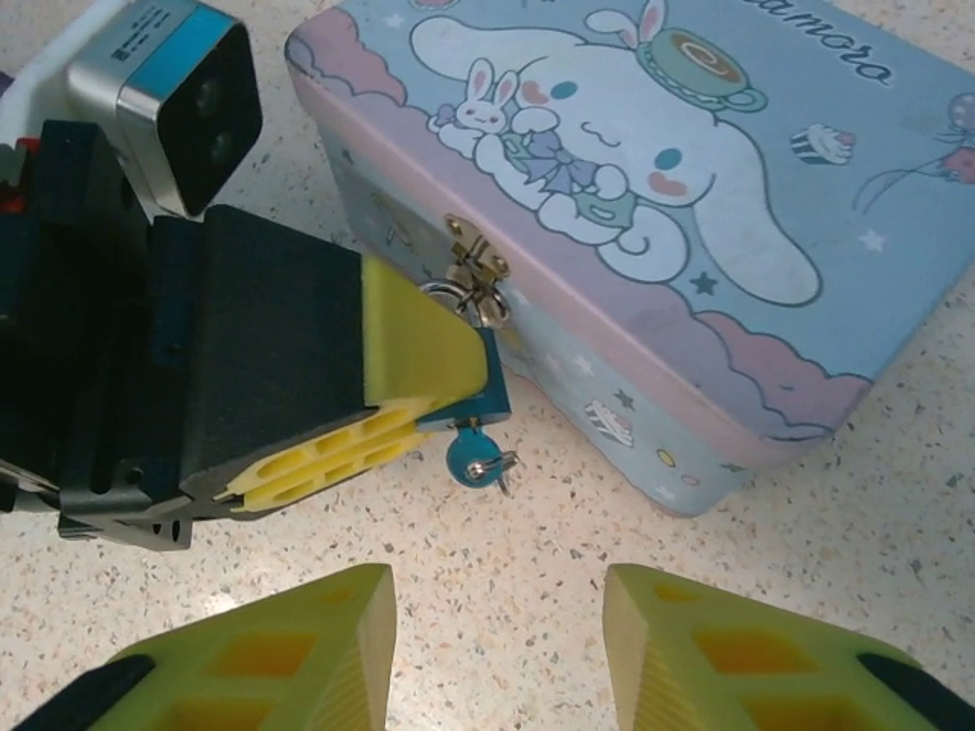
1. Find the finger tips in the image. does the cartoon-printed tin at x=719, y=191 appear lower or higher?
higher
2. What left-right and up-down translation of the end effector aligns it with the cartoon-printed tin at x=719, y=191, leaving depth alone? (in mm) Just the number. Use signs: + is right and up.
54, 48
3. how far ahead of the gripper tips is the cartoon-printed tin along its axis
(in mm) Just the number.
81
